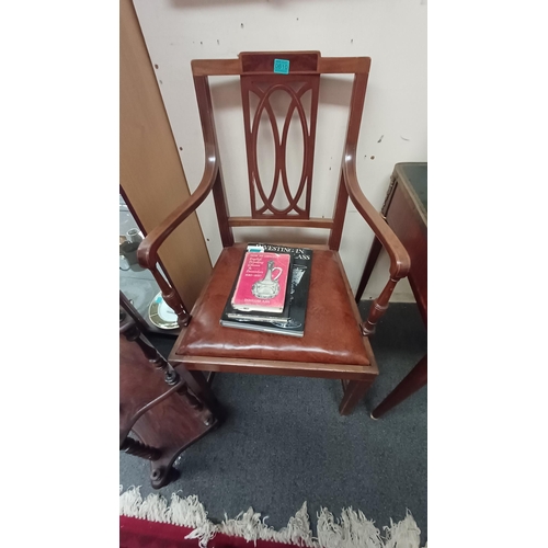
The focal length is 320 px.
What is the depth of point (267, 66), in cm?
76.6
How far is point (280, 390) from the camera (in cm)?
116.2
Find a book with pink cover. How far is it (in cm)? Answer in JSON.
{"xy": [262, 282], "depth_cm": 86.4}
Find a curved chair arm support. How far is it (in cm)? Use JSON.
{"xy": [383, 237], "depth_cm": 70.8}
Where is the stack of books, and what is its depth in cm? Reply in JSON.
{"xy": [270, 290], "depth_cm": 84.0}
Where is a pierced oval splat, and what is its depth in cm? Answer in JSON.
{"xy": [254, 126], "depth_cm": 84.7}
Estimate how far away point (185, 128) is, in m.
0.94
